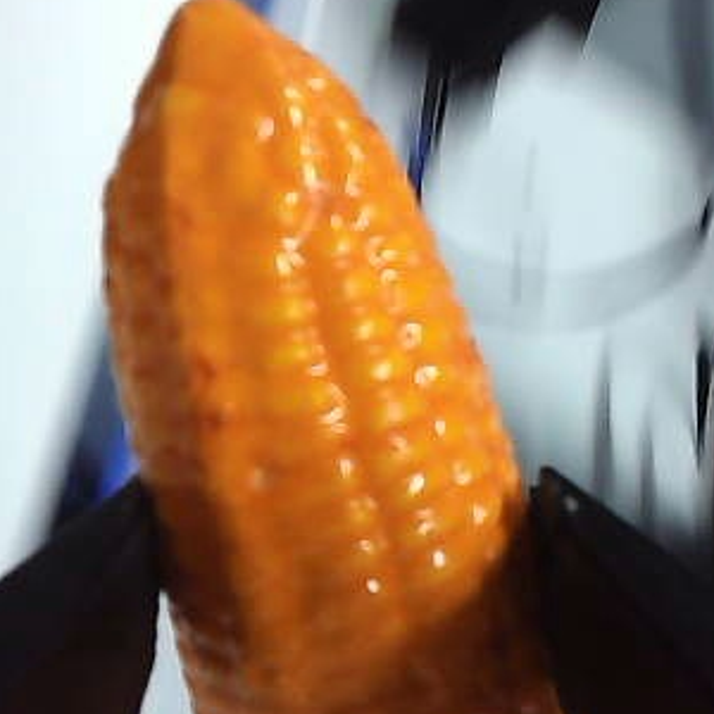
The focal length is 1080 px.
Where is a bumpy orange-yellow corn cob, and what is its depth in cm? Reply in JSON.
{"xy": [322, 503], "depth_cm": 10.7}
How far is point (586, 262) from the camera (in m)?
0.510
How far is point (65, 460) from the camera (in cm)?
33.9
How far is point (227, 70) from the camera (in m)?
0.111
